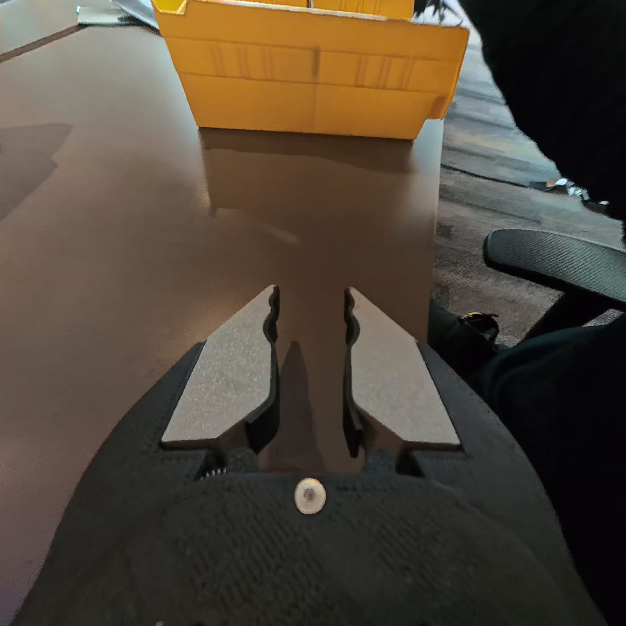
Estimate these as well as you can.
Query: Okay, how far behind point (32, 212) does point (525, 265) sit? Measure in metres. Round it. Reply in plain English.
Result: Depth difference is 0.10 m.
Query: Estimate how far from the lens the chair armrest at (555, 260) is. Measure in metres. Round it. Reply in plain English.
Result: Roughly 0.32 m from the viewpoint.
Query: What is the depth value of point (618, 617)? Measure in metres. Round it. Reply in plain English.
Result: The camera is 0.15 m from point (618, 617).
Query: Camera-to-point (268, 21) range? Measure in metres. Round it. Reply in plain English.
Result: 0.22 m from the camera.
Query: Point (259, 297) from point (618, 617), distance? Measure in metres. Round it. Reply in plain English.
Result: Straight line: 0.27 m.
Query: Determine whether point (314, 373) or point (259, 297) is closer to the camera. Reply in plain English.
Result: Point (259, 297) is nearer.
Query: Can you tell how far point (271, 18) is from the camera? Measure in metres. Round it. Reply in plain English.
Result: Looks like 0.22 m.
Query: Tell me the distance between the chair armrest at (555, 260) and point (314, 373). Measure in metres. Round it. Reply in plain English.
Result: Estimated: 0.35 m.
